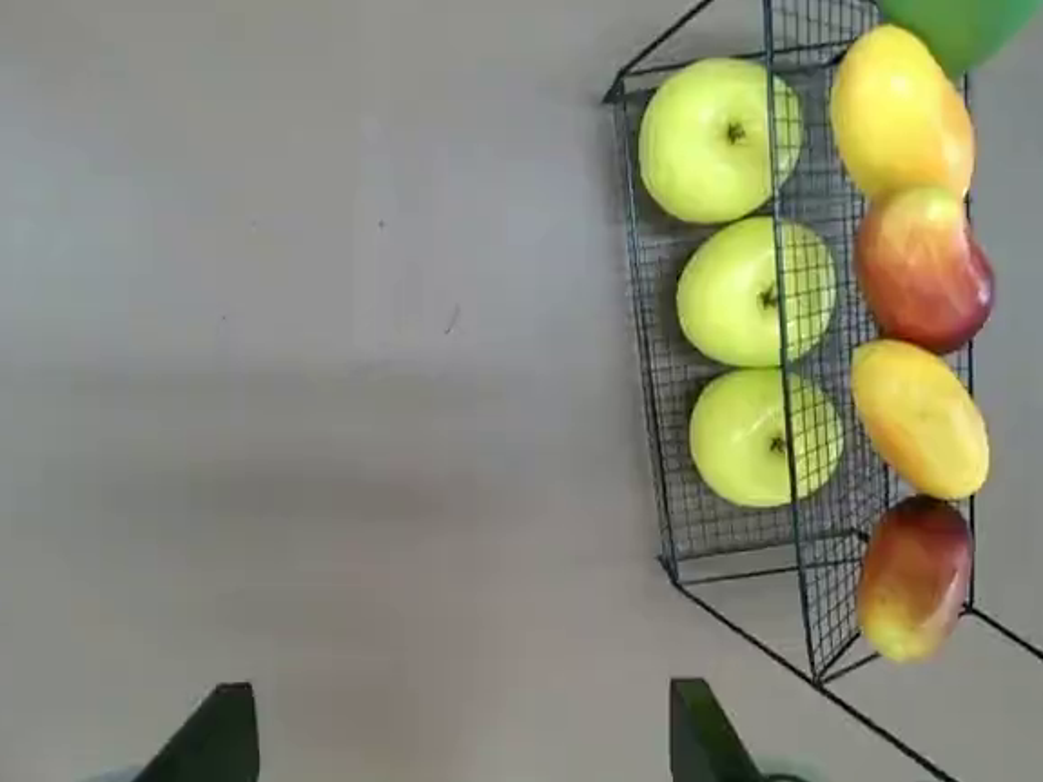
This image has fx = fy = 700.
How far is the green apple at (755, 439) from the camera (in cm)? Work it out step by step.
True size ≈ 11.0 cm
Edges: (690, 439), (842, 439)
Size in the image = 842 - 690 = 152 px
Distance from the camera = focal length · true size / size in the image = 700 · 11.0 / 152 = 50.7 cm
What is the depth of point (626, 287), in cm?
57.2
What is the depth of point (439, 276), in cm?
57.0
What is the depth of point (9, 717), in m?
0.645
